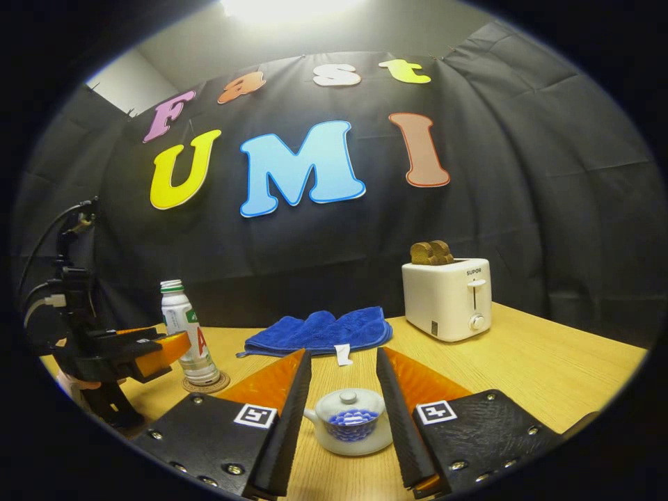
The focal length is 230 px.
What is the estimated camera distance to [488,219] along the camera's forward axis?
596 mm

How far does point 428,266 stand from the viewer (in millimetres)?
407

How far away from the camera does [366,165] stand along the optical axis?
63.0cm

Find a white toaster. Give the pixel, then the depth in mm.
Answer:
(447, 296), 338 mm

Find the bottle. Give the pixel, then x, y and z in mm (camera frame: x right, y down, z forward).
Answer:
[200,364], at (-201, 193, 247)

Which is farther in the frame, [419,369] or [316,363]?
[316,363]

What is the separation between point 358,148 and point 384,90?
16.29 inches

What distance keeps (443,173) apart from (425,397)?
746 millimetres

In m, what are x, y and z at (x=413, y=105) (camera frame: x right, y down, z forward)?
(0.318, -0.665, 0.669)

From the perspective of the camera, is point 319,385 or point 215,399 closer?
point 215,399

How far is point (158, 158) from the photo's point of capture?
2.065 feet

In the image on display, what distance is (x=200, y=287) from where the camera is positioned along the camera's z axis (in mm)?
614

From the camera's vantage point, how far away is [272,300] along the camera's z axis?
60.7 centimetres

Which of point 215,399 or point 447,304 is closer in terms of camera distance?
point 215,399

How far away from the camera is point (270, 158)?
2.040ft

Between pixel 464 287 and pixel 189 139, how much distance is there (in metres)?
1.040

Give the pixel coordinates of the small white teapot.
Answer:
(348, 424)

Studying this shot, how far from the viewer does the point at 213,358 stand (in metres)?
0.367

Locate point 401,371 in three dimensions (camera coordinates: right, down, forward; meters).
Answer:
(0.038, 0.076, 0.102)

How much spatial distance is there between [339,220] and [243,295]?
0.375m
